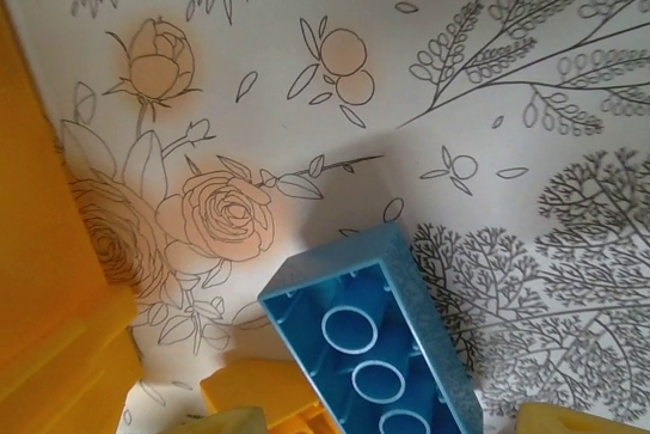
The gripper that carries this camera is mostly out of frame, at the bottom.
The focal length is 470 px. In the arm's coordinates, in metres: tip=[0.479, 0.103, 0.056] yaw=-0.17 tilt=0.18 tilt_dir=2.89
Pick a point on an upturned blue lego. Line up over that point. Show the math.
Upturned blue lego: at (373, 356)
Spot straight below the gripper: (403, 373)
Error right in the picture ~ -0.008 m
Error up in the picture ~ 0.004 m
Picture right, in the arm's axes = (cos(yaw), sin(yaw)) = (cos(-0.17), sin(-0.17)) = (0.986, -0.169)
Picture up, in the arm's axes = (-sin(yaw), cos(yaw)) = (0.169, 0.986)
Move = error right * picture right + error up * picture up = -0.008 * (0.986, -0.169) + 0.004 * (0.169, 0.986) = (-0.007, 0.005) m
Goal = tip + move = (0.479, 0.103) + (-0.007, 0.005) = (0.472, 0.108) m
Distance to move = sqrt((-0.007)**2 + 0.005**2) = 0.009 m
Lined up before the move (within 0.02 m)? 0.009 < 0.02, so yes
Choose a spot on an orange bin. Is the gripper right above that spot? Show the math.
Orange bin: at (36, 260)
Spot straight below the gripper: (403, 373)
Error right in the picture ~ -0.091 m
Error up in the picture ~ 0.023 m
Picture right, in the arm's axes = (cos(yaw), sin(yaw)) = (cos(-0.17), sin(-0.17)) = (0.986, -0.169)
Picture up, in the arm's axes = (-sin(yaw), cos(yaw)) = (0.169, 0.986)
Move = error right * picture right + error up * picture up = -0.091 * (0.986, -0.169) + 0.023 * (0.169, 0.986) = (-0.086, 0.038) m
Goal = tip + move = (0.479, 0.103) + (-0.086, 0.038) = (0.393, 0.141) m
Distance to move = sqrt((-0.086)**2 + 0.038**2) = 0.094 m
Lined up (within 0.02 m)? 0.094 >= 0.02, so no
